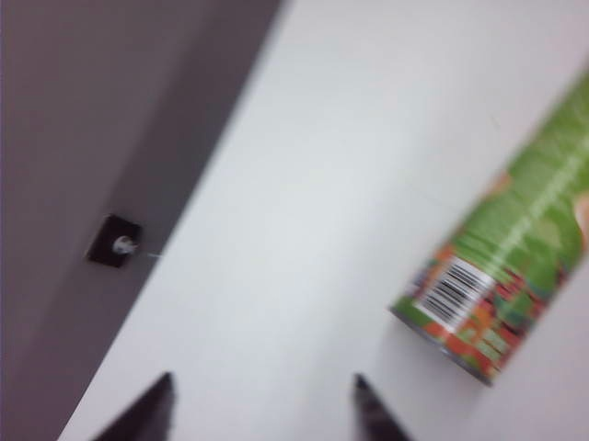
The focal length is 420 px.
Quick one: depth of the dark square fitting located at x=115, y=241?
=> 736 mm
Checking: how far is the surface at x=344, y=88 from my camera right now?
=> 347 mm
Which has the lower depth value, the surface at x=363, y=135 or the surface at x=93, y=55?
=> the surface at x=363, y=135
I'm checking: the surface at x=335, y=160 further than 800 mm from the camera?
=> no
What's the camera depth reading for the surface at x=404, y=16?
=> 353 mm
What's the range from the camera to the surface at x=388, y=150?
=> 318 mm
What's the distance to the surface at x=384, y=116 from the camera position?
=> 328 mm
